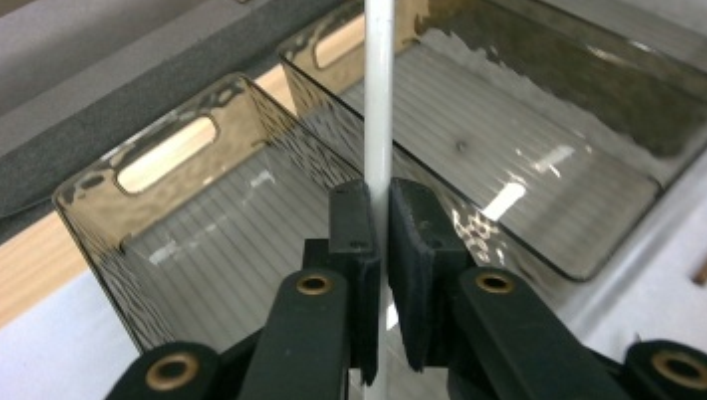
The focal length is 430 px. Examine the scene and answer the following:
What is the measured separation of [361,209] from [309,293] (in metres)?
0.03

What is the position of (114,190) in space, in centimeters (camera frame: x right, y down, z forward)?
(-17.2, -0.7, 30.6)

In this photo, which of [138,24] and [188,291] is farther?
[138,24]

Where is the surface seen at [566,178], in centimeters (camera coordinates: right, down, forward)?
(16.1, -1.7, 32.9)

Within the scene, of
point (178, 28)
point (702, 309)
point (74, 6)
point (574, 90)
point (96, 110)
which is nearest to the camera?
point (702, 309)

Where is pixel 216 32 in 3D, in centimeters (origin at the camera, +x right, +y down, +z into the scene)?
(-50.5, -61.5, 155.2)

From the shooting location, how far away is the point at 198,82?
1408 mm

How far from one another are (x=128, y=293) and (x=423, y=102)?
0.900 feet

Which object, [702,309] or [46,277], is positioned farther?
[46,277]

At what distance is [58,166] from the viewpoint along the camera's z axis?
126.3 centimetres

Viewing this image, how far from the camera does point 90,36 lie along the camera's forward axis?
5.289 feet

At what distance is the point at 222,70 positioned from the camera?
1.43 m

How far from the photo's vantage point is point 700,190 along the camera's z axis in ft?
1.03

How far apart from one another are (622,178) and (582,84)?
2.99 inches

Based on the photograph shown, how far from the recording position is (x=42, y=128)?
1.36 m

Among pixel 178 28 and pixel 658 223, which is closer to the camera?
pixel 658 223

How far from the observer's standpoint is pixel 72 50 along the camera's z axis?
1.57 metres

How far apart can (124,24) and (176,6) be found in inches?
8.27

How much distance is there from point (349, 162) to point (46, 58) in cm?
179.6

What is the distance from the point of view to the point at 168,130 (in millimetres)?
306

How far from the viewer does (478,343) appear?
0.213 ft

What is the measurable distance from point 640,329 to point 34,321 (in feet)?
1.33

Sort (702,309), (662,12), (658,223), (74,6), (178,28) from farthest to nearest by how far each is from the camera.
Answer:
(74,6), (178,28), (662,12), (658,223), (702,309)
